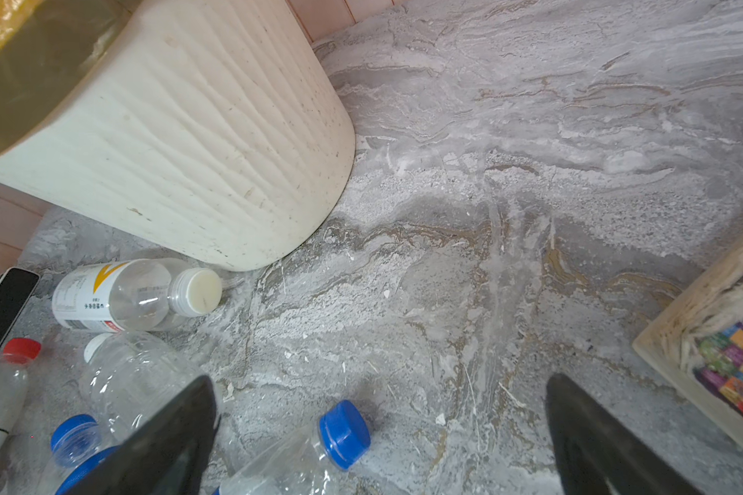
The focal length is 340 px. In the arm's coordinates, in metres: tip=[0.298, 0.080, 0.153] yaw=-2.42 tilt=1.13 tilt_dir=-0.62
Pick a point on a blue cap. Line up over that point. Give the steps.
Blue cap: pixel (343, 430)
Spot straight below the gripper: (479, 423)
Error right in the picture ~ -0.071 m
Error up in the picture ~ -0.003 m
Picture right, in the arm's axes = (cos(yaw), sin(yaw)) = (cos(-2.42), sin(-2.42)) = (-0.751, -0.661)
Picture up, in the arm's axes = (-sin(yaw), cos(yaw)) = (0.661, -0.751)
Move = error right * picture right + error up * picture up = -0.071 * (-0.751, -0.661) + (-0.003) * (0.661, -0.751) = (0.051, 0.049) m
New position = tip + move = (0.298, 0.080) + (0.051, 0.049) = (0.349, 0.129) m
Distance to move = sqrt(0.051**2 + 0.049**2) = 0.071 m
Lined up before the move (within 0.02 m)? 0.071 >= 0.02, so no
